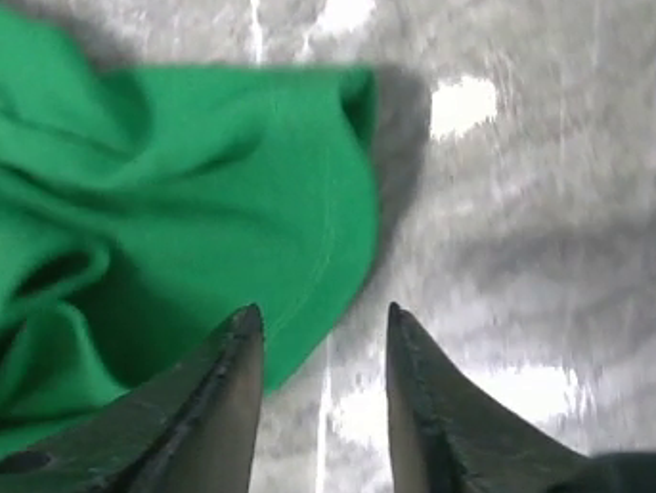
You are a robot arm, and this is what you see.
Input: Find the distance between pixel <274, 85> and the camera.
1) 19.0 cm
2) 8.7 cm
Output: 1
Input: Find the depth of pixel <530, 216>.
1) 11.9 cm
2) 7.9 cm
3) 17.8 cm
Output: 3
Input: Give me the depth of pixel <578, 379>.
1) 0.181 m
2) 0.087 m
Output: 1
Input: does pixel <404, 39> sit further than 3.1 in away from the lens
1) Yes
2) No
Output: 1
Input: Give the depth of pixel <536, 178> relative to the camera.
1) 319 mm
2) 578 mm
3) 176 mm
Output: 3
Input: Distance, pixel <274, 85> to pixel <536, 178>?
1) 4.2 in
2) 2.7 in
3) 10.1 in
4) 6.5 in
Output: 2
